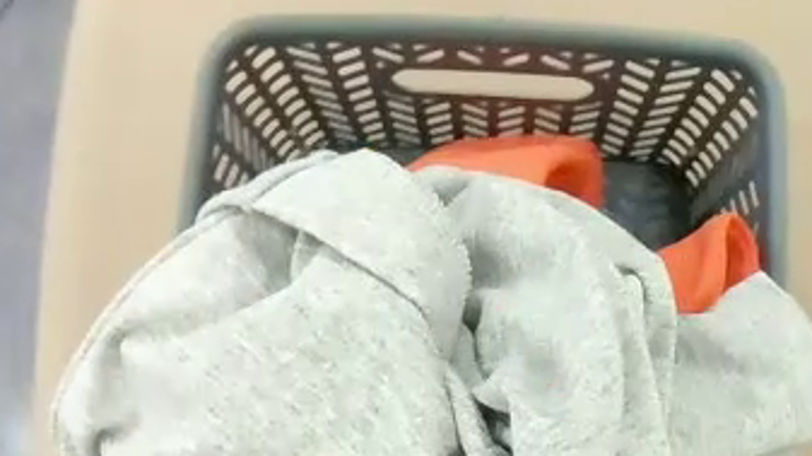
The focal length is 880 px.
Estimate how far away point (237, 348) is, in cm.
15.3
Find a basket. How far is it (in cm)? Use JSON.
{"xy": [680, 114], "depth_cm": 37.4}
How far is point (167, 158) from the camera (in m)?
0.445
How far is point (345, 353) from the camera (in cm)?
15.3
